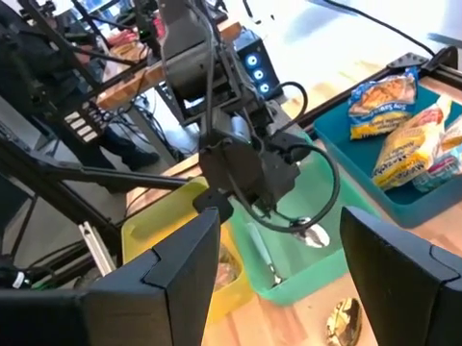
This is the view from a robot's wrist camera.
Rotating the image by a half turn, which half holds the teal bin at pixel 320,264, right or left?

left

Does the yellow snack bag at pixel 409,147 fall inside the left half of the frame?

no

